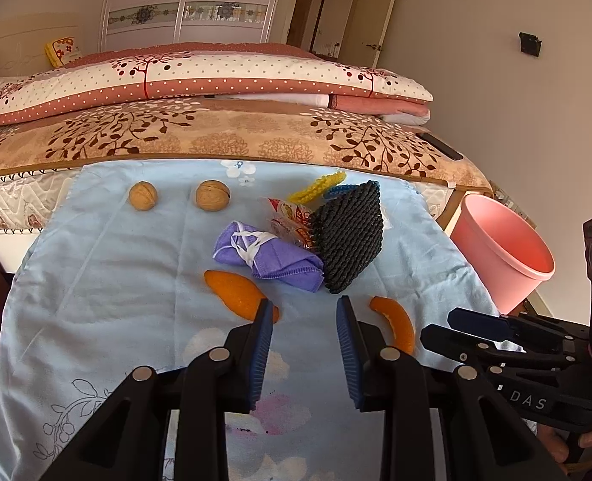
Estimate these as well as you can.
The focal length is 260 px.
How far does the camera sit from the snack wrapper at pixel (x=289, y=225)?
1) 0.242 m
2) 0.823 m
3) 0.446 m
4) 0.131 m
1
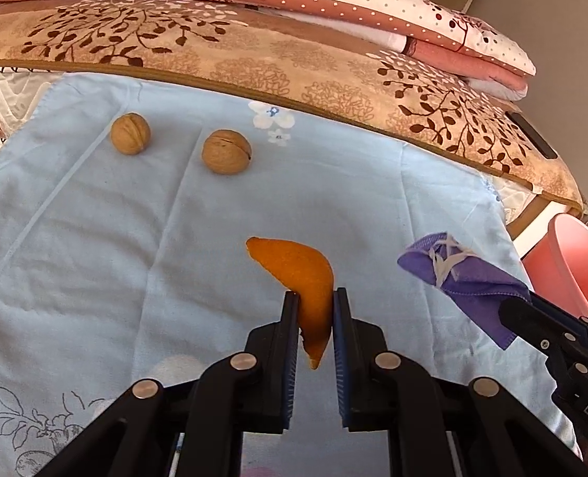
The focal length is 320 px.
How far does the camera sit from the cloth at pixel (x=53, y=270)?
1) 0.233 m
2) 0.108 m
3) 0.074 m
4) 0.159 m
4
